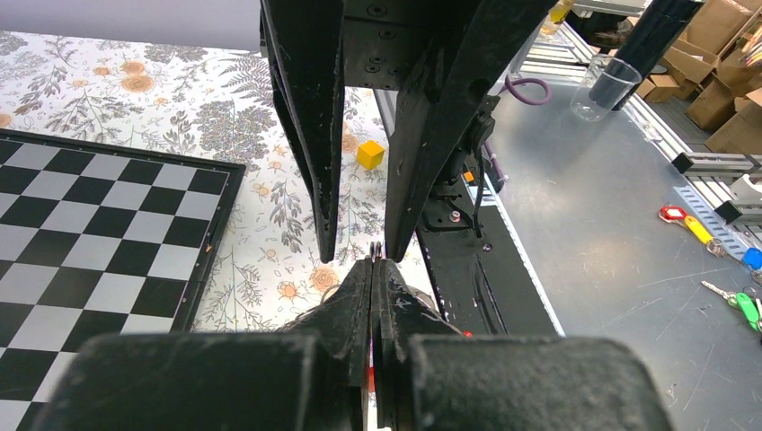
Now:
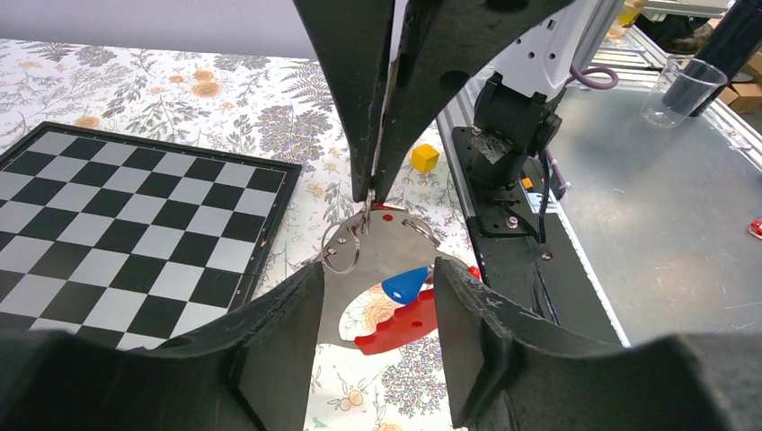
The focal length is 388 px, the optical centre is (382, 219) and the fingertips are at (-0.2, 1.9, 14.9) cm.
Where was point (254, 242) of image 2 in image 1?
[199, 248]
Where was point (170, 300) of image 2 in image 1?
[109, 313]
